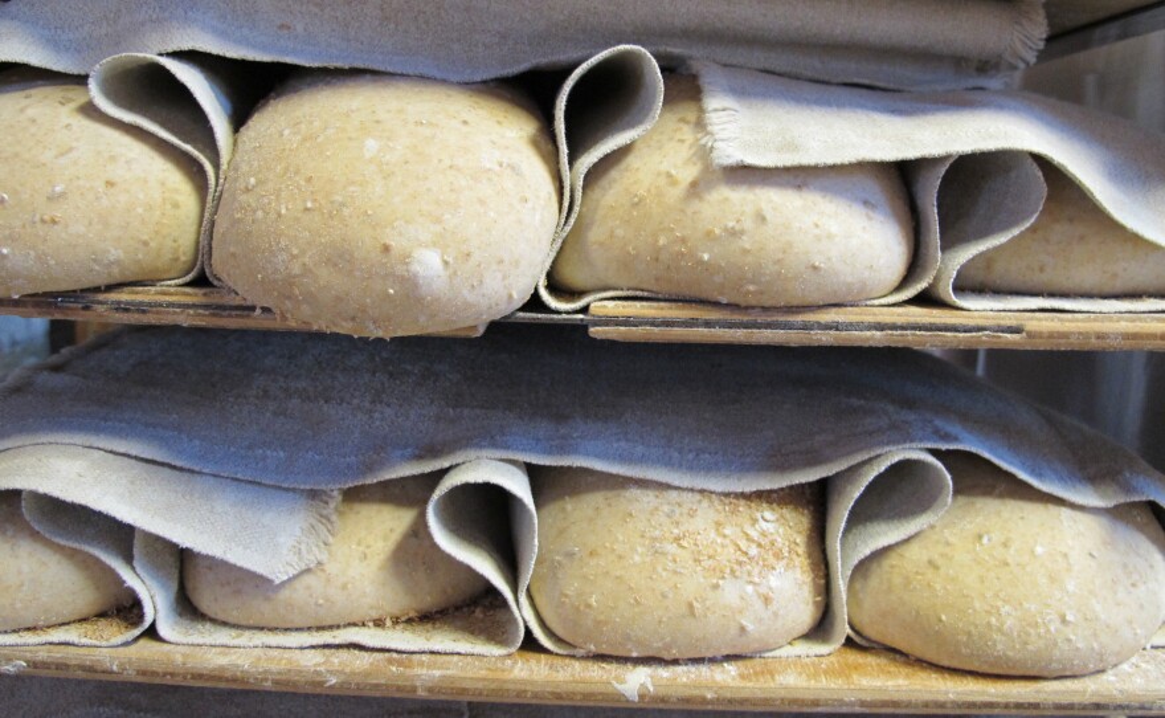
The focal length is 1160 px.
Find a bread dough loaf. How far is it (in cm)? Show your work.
Pixel: (734, 224)
Edges: (580, 211), (914, 240)
Apparent size = √((914 − 580)² + (240 − 211)²) = 335 px
Real size ≈ 17.0 cm
Depth = focal length × real size / apparent size = 1160 × 17.0 / 335 = 58.9 cm
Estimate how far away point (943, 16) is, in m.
0.659
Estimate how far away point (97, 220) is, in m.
0.584
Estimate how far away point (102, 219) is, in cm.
58.5
